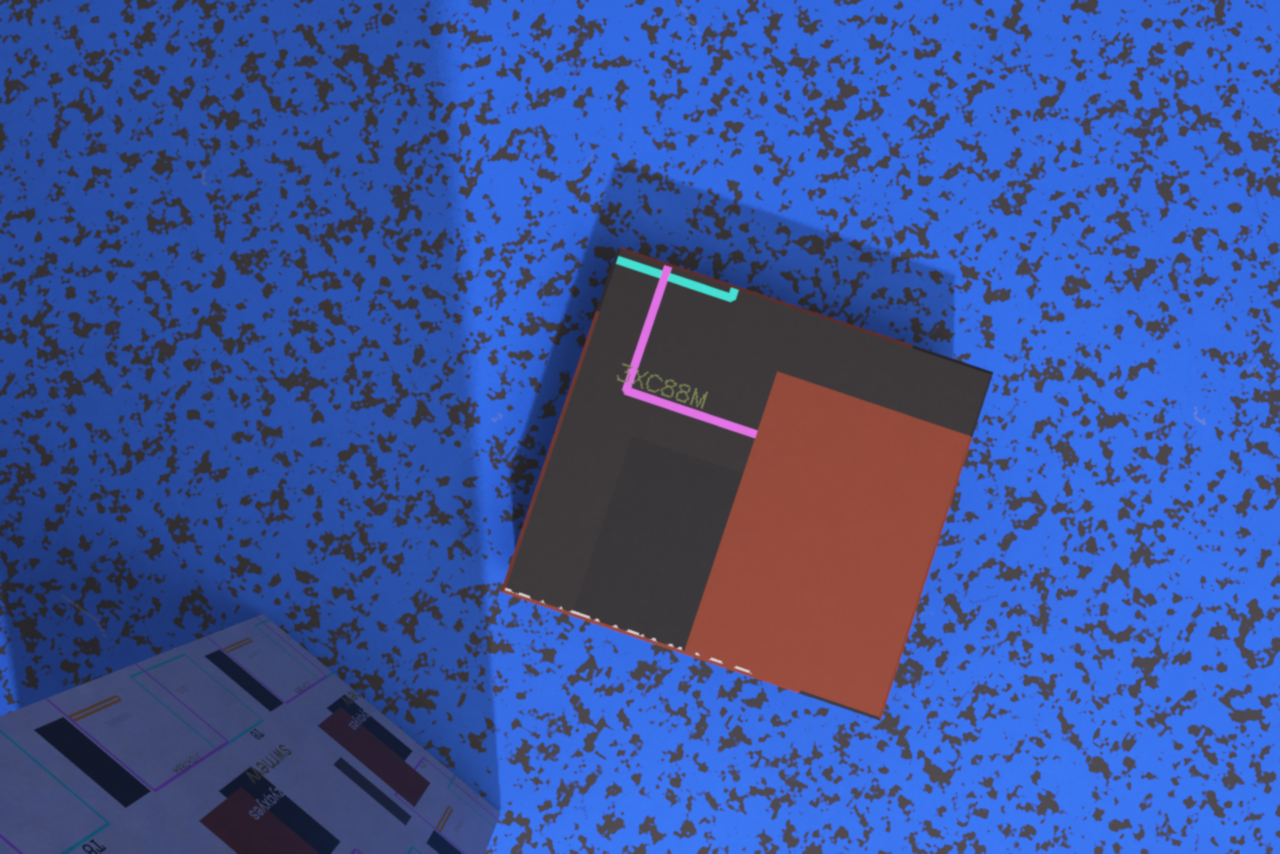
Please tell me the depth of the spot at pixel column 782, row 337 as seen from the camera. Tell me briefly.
8.2 in.

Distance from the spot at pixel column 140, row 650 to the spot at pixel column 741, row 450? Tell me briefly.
Roughly 5.6 in in a straight line.

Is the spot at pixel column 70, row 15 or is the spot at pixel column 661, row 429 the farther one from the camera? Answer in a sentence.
That would be the spot at pixel column 70, row 15.

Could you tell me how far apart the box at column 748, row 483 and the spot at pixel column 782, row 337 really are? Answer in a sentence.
I get 1.2 in.

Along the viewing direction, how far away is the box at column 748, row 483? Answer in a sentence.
I'd estimate 8.1 in.

